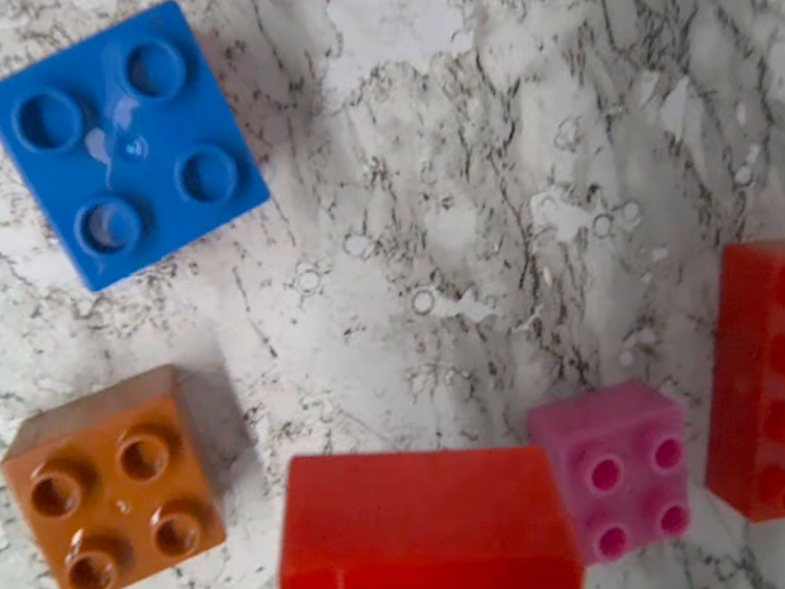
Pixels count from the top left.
If I tell a helper to swap the orange brick located at (107, 482) with the pink brick located at (609, 434), in which direction would they carry the pink brick located at (609, 434) across the image, right or left?
[A] left [B] right
=> A
Seen from behind a backlit sign showing this photo, does the pink brick located at (609, 434) appear to the right or left of the orange brick located at (107, 482)?
[A] left [B] right
=> A
If this photo were printed as a transparency, would the blue brick located at (115, 124) appear on the right or left when viewed face-up?
[A] right [B] left
=> B
